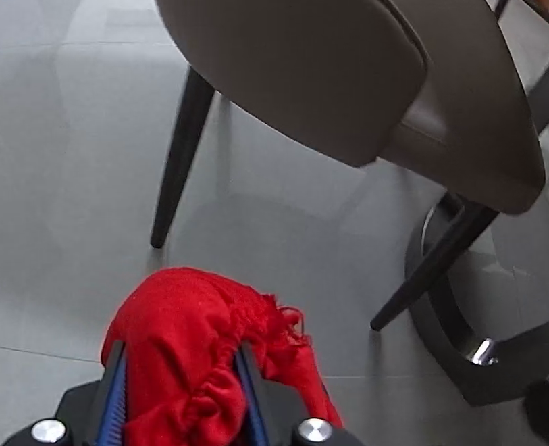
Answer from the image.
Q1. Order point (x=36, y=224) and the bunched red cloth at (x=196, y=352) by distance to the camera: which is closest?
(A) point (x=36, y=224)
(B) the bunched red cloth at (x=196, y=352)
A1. B

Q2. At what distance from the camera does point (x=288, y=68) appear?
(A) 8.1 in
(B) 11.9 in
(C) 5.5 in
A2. B

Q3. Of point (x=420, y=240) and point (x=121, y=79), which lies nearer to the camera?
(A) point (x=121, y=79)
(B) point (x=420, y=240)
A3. B

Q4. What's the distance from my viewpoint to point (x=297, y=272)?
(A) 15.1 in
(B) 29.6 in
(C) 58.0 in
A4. B

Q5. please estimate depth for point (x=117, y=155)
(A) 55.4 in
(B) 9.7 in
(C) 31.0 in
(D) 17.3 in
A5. C

